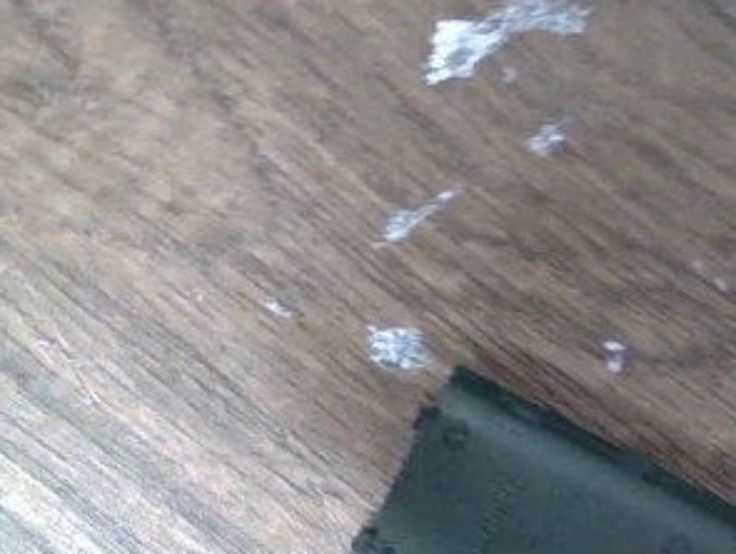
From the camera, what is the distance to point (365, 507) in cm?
14.2

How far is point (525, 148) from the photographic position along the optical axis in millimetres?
137

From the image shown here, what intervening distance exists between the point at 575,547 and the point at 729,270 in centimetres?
4.5

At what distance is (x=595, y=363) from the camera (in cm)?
13.7

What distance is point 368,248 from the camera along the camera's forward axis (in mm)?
141

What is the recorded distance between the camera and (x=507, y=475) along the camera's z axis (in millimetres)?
137

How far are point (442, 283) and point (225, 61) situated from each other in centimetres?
4.4

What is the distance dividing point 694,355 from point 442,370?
36 millimetres

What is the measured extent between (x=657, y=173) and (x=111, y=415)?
87mm

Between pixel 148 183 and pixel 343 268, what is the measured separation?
3.1 centimetres

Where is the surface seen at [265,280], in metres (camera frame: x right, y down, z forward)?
(-0.014, 0.001, 0.143)

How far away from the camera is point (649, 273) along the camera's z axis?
135mm

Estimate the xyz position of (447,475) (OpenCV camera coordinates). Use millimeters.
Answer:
(12, 28, 138)

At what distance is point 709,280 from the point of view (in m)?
0.134

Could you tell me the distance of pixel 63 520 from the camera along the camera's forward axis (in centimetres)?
14.9

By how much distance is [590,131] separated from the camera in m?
0.136

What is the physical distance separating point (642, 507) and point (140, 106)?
0.092 m

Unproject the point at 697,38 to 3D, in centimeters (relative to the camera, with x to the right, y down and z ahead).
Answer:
(4.6, -3.3, 13.4)
